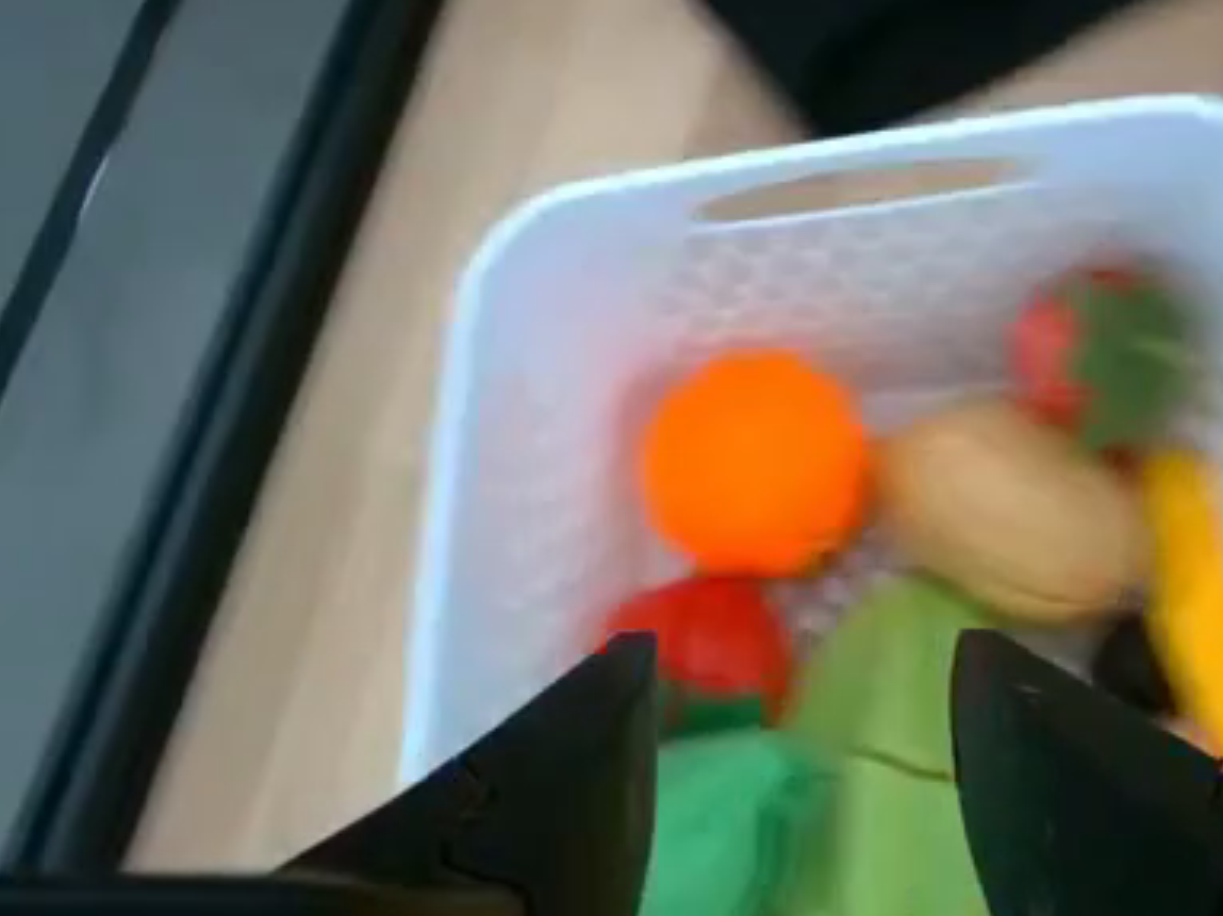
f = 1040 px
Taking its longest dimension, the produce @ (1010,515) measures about 2.2 inches.
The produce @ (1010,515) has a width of 1.4 inches.
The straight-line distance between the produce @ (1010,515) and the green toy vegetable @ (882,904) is 3.0 inches.
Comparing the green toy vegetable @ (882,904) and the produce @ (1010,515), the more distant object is the produce.
